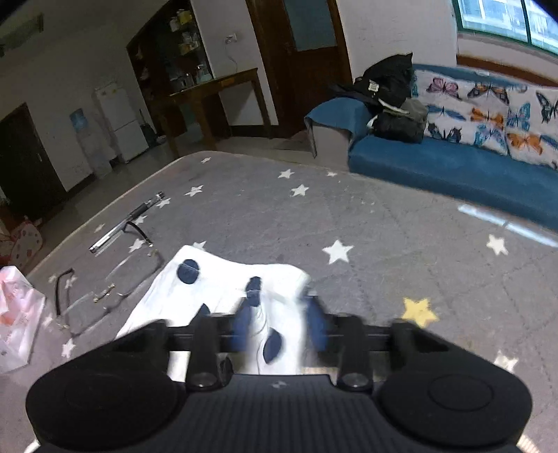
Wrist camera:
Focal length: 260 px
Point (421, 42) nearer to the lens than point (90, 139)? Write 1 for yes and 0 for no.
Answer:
1
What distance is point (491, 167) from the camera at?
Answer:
Point (491, 167) sits about 30.5 in away.
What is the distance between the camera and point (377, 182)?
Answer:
Around 10.3 in.
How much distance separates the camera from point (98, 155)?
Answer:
About 140.0 in from the camera.
